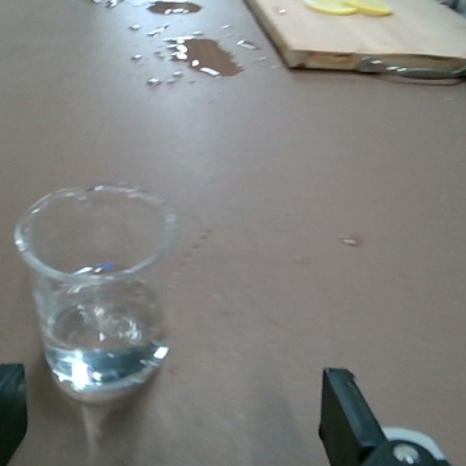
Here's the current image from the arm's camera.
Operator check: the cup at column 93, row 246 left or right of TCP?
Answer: left
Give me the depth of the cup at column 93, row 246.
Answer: about 211 millimeters
